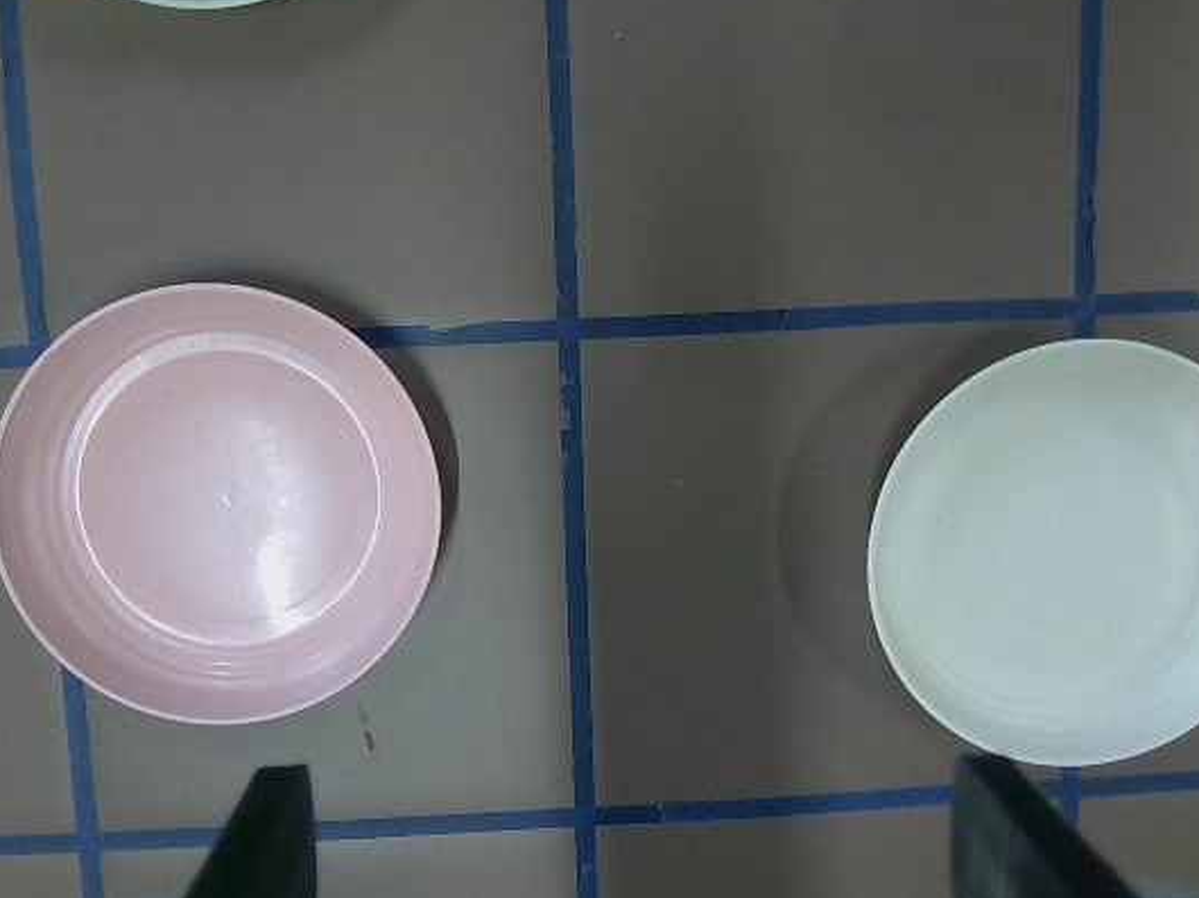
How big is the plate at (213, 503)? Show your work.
Physical size ≈ 20.3 cm
Opposite edges: (54, 343), (372, 662)
Size in the image = √((372 − 54)² + (662 − 343)²) = 450 px
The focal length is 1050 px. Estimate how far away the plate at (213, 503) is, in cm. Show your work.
Distance = focal length × physical size / size in the image = 1050 × 20.3 / 450 = 47.4 cm
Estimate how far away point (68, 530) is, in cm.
49.0
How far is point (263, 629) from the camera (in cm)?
50.3
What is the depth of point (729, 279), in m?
0.491
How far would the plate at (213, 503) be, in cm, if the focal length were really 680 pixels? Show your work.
Distance = focal length × physical size / size in the image = 680 × 20.3 / 450 = 30.7 cm
